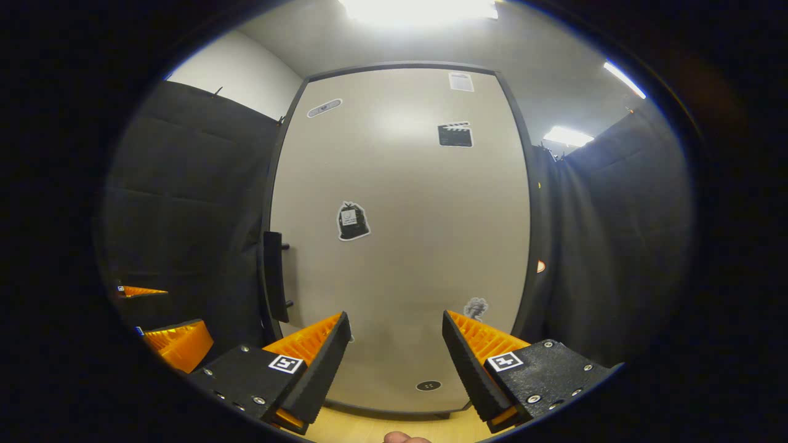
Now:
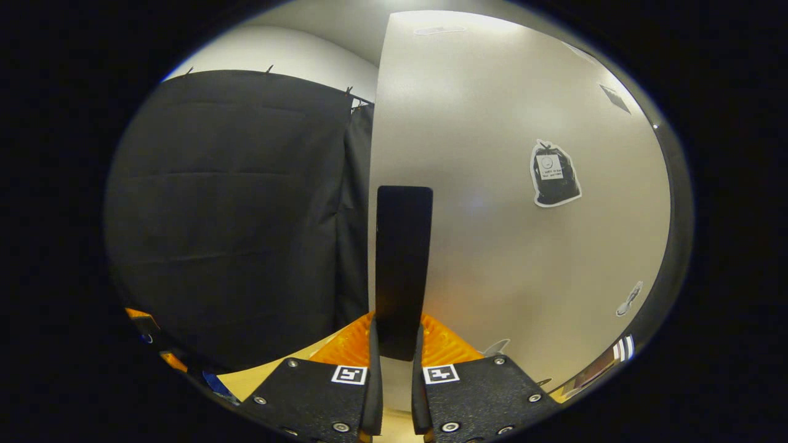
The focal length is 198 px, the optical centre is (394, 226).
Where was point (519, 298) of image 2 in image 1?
[343, 294]
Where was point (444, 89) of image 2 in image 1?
[300, 159]
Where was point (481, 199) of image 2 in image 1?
[309, 233]
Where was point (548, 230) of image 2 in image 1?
[351, 250]
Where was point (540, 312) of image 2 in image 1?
[364, 306]
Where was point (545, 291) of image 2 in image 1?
[361, 290]
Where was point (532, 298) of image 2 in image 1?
[353, 295]
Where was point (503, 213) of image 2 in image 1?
[322, 241]
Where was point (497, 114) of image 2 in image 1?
[325, 176]
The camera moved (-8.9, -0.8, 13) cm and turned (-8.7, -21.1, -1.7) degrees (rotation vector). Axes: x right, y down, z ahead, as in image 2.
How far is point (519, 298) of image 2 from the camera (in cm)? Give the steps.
Same point in image 1: (343, 294)
Lens distortion: too large to triangulate
Depth by eye ≈ 14.3 cm
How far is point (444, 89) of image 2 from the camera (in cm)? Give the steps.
Same point in image 1: (300, 159)
Lens distortion: too large to triangulate
Depth by eye ≈ 14.6 cm
